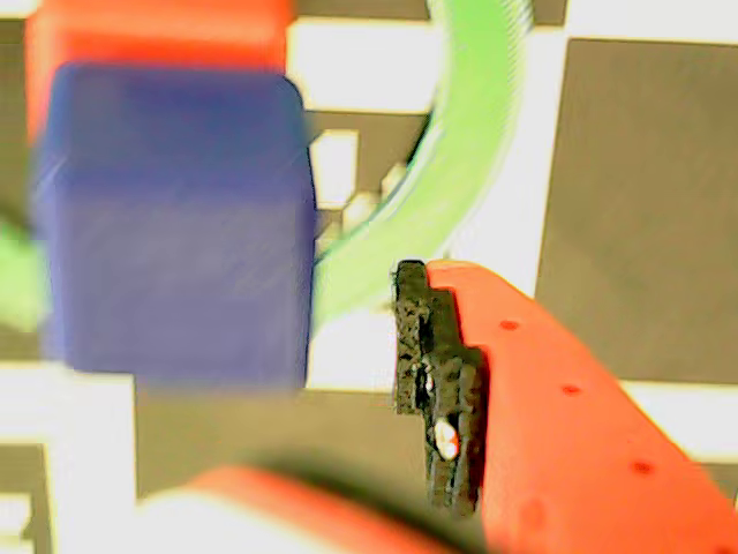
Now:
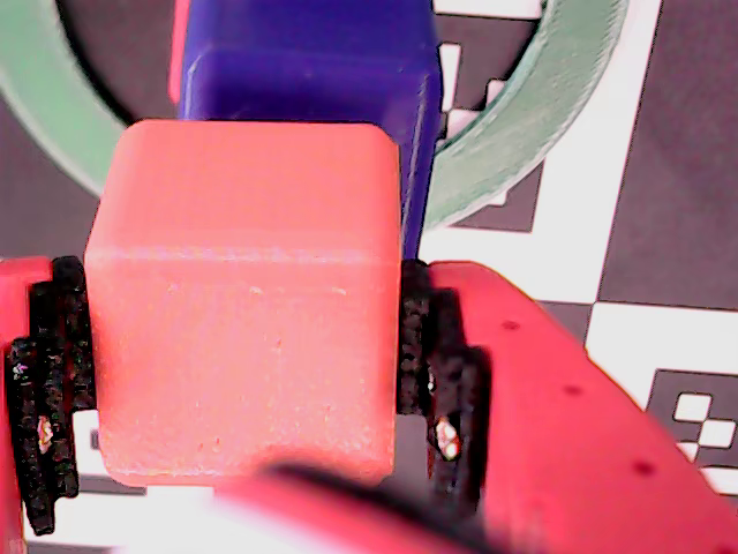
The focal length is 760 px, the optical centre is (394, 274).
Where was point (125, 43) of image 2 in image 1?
out of view
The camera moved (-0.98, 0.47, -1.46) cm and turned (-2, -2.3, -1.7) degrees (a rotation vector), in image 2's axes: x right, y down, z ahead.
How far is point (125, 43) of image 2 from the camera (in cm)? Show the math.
Match in image 1: out of view, so can't triangulate
Estimated depth: about 11.9 cm
